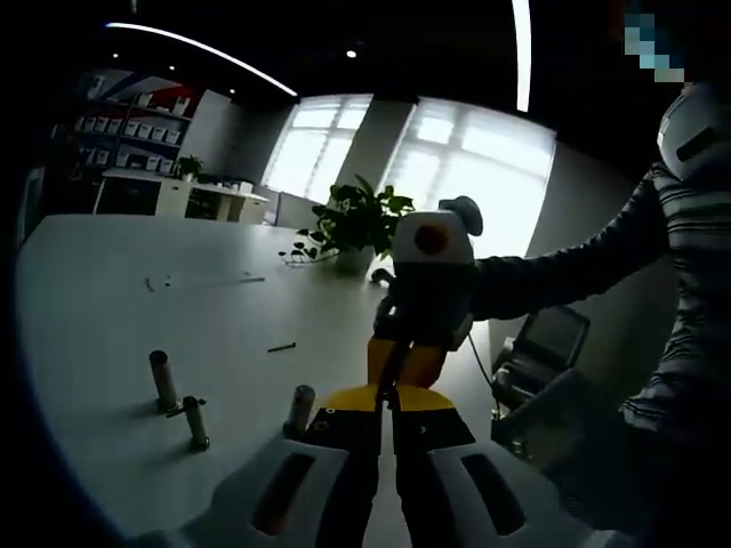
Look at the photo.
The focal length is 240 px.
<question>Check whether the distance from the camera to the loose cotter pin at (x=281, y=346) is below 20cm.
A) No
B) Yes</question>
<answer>A</answer>
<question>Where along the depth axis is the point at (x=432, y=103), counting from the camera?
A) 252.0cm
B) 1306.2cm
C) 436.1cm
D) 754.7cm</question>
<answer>A</answer>
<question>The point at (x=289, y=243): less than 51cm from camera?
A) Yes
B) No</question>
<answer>B</answer>
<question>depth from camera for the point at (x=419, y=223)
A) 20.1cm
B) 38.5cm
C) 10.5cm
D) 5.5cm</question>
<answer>A</answer>
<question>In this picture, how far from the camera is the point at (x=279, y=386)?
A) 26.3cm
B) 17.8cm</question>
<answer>A</answer>
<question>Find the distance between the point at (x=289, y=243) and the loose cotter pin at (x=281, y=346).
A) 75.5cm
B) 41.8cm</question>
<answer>A</answer>
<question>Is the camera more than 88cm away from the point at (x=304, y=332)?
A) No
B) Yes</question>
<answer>A</answer>
